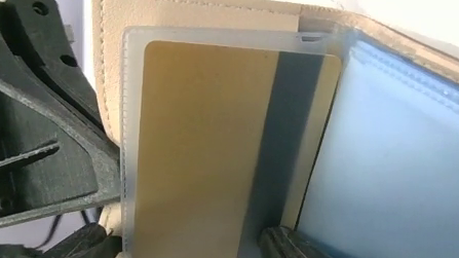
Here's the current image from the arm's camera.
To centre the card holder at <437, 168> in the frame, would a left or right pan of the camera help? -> Right
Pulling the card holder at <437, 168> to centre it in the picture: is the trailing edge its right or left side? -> Right
